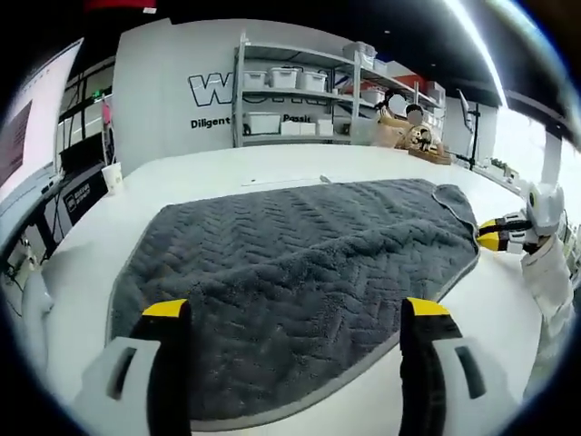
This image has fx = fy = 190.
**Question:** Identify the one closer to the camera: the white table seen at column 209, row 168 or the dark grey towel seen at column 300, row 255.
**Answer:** Closer: the dark grey towel

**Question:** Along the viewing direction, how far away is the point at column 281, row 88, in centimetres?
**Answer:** That's 175.8 centimetres.

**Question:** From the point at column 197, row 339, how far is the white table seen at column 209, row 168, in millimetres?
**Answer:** It comes to 534 millimetres.

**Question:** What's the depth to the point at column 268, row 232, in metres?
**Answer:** 0.238 metres, roughly.

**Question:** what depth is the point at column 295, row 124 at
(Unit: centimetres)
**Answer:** Looks like 220.8 centimetres.

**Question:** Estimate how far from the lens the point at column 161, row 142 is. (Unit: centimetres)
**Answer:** Roughly 191.8 centimetres from the viewpoint.

